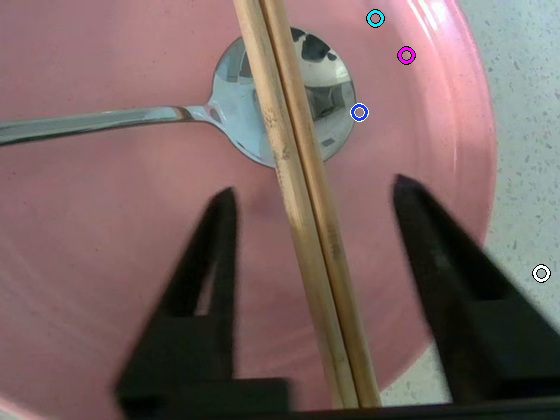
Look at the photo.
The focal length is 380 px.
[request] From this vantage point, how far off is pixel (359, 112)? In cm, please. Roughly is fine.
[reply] Somewhere near 17 cm.
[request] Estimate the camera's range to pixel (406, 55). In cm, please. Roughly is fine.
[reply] It's 17 cm away.
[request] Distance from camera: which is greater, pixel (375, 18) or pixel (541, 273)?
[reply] Looks like pixel (541, 273).
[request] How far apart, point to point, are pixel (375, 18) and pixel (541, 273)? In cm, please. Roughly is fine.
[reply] About 16 cm, straight-line.
